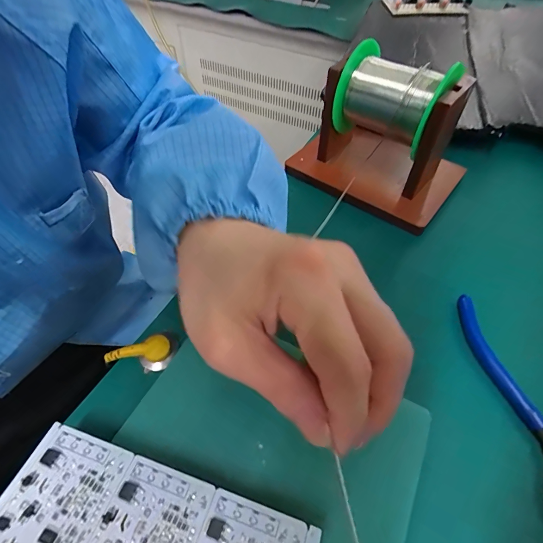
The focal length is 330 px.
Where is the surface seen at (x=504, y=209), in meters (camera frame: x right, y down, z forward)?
(0.270, -0.071, 0.384)

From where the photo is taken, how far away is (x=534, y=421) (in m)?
0.18

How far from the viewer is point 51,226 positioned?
0.26 meters

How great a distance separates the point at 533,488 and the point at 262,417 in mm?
140

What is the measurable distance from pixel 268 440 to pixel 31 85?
9.18 inches

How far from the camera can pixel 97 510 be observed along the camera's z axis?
14.4 cm

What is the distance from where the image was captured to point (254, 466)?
16.9 centimetres

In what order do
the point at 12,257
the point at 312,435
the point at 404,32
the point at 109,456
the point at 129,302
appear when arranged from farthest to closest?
1. the point at 404,32
2. the point at 129,302
3. the point at 12,257
4. the point at 109,456
5. the point at 312,435

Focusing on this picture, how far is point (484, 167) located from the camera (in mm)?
351

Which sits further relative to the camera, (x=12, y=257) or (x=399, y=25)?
(x=399, y=25)

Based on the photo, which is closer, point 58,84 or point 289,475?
point 289,475

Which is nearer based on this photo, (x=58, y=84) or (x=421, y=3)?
(x=58, y=84)

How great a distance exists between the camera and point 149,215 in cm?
17.4

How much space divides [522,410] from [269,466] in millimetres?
140

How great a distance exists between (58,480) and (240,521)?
0.277ft

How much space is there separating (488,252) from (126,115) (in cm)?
45.2

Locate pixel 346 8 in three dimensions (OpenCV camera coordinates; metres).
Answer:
(0.155, -0.542, 0.685)

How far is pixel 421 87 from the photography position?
239mm

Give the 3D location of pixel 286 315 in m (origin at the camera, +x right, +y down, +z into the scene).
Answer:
(0.006, 0.016, 0.124)

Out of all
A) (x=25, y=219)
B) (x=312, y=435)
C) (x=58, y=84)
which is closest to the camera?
(x=312, y=435)

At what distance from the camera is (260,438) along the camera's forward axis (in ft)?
0.57

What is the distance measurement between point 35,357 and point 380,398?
0.28 m

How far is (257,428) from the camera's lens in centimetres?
17.6
